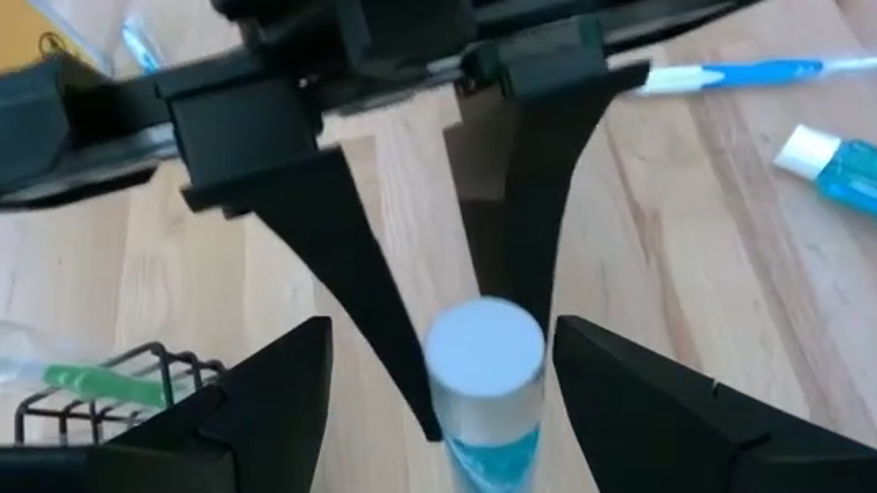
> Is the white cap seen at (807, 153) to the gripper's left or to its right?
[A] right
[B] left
A
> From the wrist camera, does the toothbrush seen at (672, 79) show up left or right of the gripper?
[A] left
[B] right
B
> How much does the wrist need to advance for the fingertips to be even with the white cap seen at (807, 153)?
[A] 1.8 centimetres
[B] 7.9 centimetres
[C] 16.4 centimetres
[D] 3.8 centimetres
C
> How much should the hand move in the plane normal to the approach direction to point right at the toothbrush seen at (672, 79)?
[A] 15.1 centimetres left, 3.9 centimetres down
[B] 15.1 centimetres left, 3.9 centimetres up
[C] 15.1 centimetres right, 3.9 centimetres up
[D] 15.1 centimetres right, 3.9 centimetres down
C
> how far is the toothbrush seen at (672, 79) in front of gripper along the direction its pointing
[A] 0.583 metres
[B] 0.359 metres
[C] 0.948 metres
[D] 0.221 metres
D
